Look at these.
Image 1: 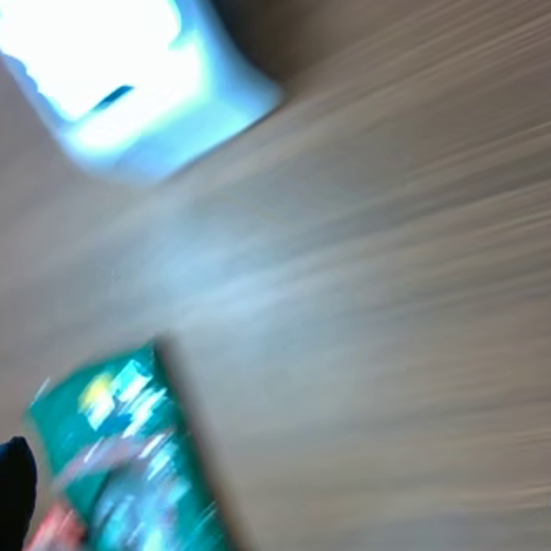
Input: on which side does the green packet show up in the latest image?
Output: left
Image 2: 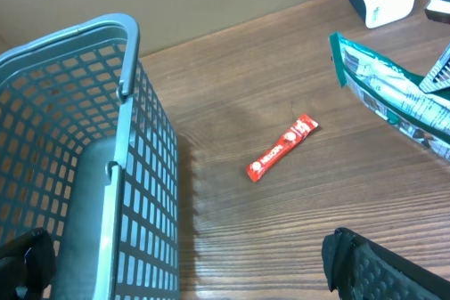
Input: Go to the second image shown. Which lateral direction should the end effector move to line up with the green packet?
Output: right
